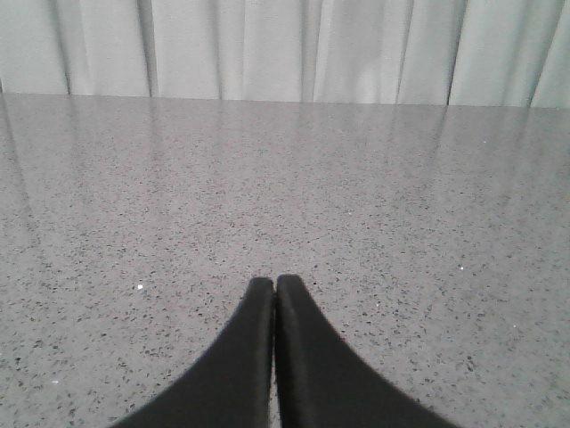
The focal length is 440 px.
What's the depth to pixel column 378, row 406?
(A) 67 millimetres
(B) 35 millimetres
(A)

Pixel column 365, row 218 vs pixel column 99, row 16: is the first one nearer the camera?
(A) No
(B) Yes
(B)

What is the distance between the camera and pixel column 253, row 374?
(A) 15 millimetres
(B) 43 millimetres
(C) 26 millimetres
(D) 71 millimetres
(D)

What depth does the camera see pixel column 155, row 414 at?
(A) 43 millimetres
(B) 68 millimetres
(B)

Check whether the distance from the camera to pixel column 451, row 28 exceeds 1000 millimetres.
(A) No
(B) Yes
(A)

